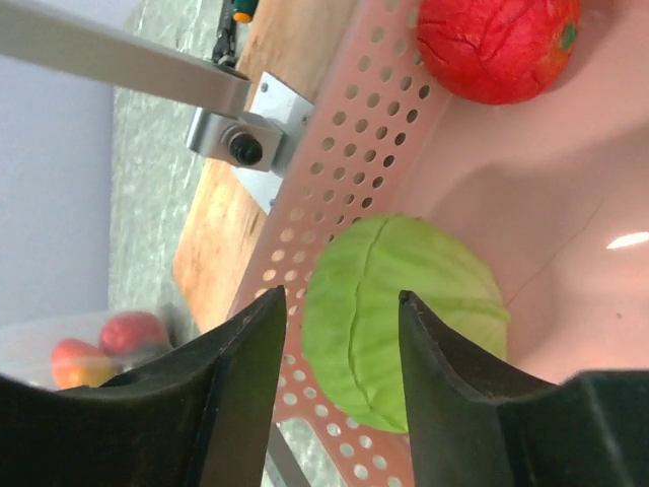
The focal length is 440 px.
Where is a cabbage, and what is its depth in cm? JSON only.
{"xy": [391, 254], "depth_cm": 18.1}
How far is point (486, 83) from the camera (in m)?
0.195
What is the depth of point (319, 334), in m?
0.179
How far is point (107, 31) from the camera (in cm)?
25.1
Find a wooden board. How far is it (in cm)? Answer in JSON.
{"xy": [299, 25], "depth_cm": 35.9}
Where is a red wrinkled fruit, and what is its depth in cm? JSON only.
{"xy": [493, 43], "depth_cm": 18.2}
